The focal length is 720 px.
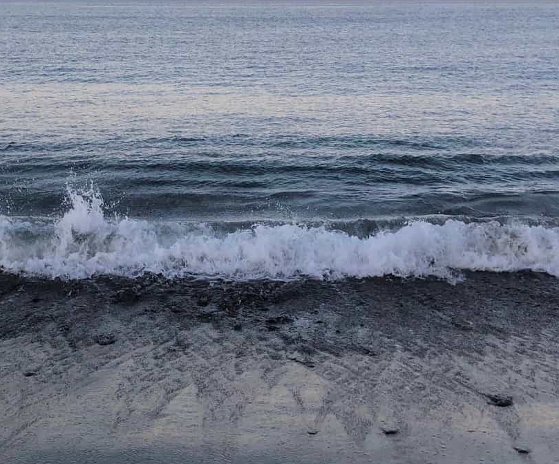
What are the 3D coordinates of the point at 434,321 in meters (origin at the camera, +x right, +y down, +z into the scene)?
(2.25, 1.32, 10.78)

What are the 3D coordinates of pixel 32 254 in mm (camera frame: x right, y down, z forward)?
(-4516, 415, 12873)

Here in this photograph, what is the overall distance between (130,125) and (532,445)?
20178mm

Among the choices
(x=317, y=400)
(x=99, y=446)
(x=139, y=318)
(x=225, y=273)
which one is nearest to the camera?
(x=99, y=446)

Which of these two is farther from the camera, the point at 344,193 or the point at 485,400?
the point at 344,193

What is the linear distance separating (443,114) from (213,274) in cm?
1839

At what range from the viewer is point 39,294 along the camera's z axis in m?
11.3

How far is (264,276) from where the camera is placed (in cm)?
1251

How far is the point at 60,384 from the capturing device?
8.19 metres

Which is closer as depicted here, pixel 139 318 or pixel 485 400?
pixel 485 400

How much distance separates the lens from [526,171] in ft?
67.5

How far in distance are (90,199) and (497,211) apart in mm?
9415

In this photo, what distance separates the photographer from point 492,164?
21.2 m

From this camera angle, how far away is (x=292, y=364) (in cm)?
905

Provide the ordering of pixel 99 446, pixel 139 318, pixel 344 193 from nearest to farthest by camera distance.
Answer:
1. pixel 99 446
2. pixel 139 318
3. pixel 344 193

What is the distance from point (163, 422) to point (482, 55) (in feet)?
166

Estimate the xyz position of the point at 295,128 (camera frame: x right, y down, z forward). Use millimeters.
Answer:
(517, -3551, 25244)

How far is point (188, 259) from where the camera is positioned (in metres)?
12.8

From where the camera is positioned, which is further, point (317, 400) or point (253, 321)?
point (253, 321)

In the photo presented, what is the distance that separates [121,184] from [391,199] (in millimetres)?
6791

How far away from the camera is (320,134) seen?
80.5ft

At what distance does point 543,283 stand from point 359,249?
122 inches

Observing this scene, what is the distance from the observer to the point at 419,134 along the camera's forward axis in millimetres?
24793
